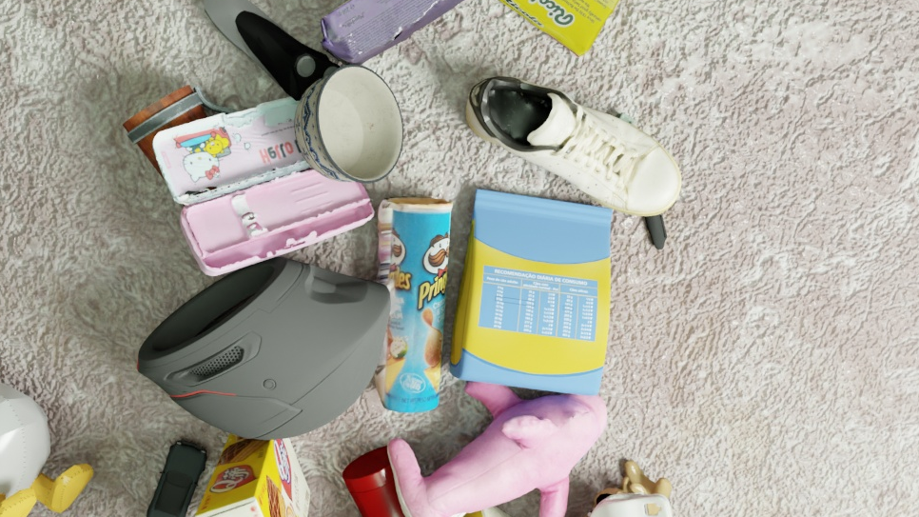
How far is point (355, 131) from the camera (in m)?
0.846
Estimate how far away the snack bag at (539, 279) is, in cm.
94.6
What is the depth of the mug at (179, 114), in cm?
90.3
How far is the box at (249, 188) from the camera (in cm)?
88.7
